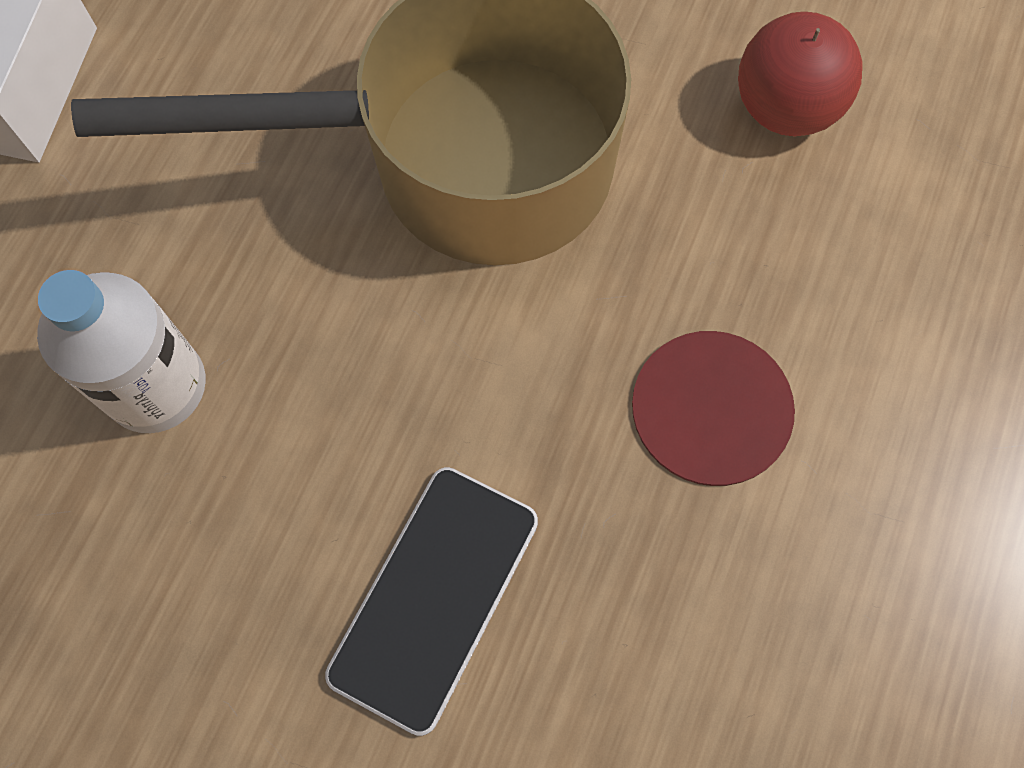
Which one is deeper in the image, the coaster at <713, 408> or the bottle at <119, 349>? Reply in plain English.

I'd go with the coaster.

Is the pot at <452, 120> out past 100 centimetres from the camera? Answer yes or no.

no

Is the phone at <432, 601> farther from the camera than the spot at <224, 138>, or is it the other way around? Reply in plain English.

Looks like the spot at <224, 138>.

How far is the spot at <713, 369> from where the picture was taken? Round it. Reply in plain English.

The spot at <713, 369> sits about 69 centimetres away.

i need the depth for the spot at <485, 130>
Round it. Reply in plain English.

It's about 75 centimetres away.

